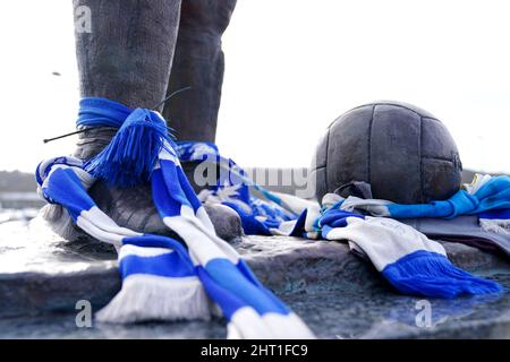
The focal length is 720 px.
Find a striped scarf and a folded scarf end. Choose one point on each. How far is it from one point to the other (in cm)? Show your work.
Striped scarf: at (161, 257), depth: about 109.6 cm
Folded scarf end: at (156, 301), depth: about 102.9 cm
Offset across the image: about 5.6 cm
Depth offset = 109.6 - 102.9 = 6.7 cm
Distance = sqrt(offset across the image^2 + depth offset^2) = sqrt(5.6^2 + 6.7^2) = 8.7 cm
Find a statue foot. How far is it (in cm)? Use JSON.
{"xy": [129, 203], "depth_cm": 130.2}
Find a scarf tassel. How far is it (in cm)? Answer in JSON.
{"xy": [435, 277], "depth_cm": 123.7}
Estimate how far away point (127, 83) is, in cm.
138.9
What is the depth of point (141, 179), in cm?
133.0
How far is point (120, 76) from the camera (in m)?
1.385
